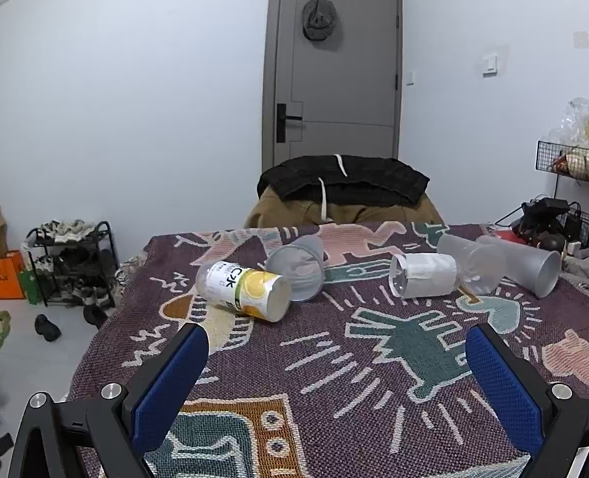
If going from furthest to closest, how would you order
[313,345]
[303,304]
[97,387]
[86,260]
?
[86,260]
[303,304]
[313,345]
[97,387]

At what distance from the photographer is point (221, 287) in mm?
403

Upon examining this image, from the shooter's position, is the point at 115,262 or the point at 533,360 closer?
the point at 533,360

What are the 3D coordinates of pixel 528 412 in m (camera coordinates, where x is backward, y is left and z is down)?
(-0.054, -0.059, 0.047)

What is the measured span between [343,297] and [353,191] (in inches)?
18.83

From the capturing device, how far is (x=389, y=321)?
0.391m

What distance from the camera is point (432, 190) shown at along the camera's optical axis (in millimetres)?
1578

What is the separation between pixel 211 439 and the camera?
22.5 centimetres

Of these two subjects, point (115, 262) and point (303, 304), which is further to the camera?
point (115, 262)

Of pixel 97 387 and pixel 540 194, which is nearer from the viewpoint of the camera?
pixel 97 387

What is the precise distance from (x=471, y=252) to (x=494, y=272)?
0.063 meters

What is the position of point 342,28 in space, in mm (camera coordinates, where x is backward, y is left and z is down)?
(-1574, -255, -1314)

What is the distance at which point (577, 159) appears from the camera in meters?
0.559

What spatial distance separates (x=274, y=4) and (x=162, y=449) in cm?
201.7

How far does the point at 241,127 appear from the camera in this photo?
1714 mm

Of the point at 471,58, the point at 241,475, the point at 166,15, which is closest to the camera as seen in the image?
the point at 241,475

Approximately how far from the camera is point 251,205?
188.9 cm

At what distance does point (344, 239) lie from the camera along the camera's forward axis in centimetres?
64.2

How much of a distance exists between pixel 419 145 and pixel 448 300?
1471mm

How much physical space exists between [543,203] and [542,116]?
1.708 feet

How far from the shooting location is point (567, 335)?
0.292 m

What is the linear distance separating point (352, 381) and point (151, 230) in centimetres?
181.4

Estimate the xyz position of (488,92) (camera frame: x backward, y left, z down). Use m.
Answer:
(-1.026, -0.821, -0.642)
